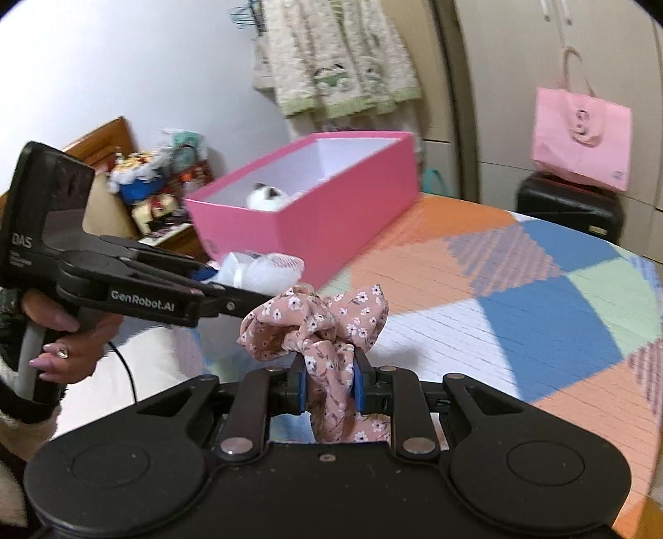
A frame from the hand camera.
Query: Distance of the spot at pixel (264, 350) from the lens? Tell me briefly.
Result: Along the camera's viewing axis, the spot at pixel (264, 350) is 14.1 centimeters out.
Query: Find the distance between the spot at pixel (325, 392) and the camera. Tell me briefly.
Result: Along the camera's viewing axis, the spot at pixel (325, 392) is 11.7 centimeters out.
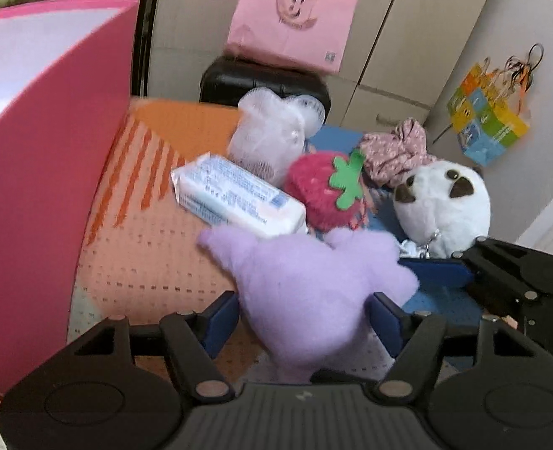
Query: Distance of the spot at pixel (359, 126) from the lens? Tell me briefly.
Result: Along the camera's viewing axis, the spot at pixel (359, 126) is 109.2 centimeters out.
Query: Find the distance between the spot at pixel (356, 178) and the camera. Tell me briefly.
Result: Along the camera's viewing axis, the spot at pixel (356, 178) is 21.8 centimeters out.
